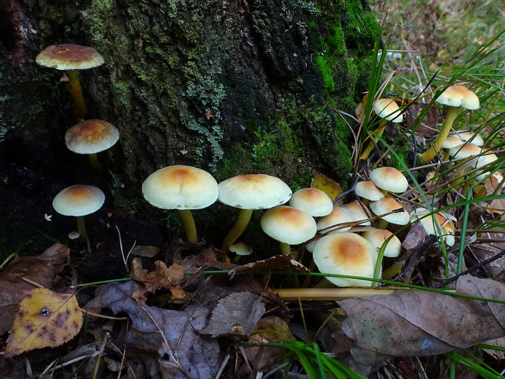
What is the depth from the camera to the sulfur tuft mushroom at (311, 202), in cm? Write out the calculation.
Edge pixels: (293, 193), (331, 211)
Physical size across the line of sight ≈ 3.4 cm
Size in pixels = √((331 − 293)² + (211 − 193)²) = 42 px
Focal length ≈ 350 px
Distance = focal length × physical size ÷ size in pixels = 350 × 3.4 ÷ 42 = 28.3 cm
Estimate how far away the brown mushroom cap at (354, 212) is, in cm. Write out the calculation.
Edge pixels: (350, 202), (370, 225)
Physical size across the line of sight ≈ 2.7 cm
Size in pixels = √((370 − 350)² + (225 − 202)²) = 30 px
Distance = focal length × physical size ÷ size in pixels = 350 × 2.7 ÷ 30 = 31.5 cm
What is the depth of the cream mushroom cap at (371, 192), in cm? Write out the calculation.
Edge pixels: (356, 185), (384, 196)
Physical size across the line of sight ≈ 2.9 cm
Size in pixels = √((384 − 356)² + (196 − 185)²) = 30 px
Distance = focal length × physical size ÷ size in pixels = 350 × 2.9 ÷ 30 = 33.8 cm
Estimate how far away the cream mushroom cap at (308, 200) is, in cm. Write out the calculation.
Edge pixels: (293, 193), (331, 211)
Physical size across the line of sight ≈ 3.4 cm
Size in pixels = √((331 − 293)² + (211 − 193)²) = 42 px
Distance = focal length × physical size ÷ size in pixels = 350 × 3.4 ÷ 42 = 28.3 cm
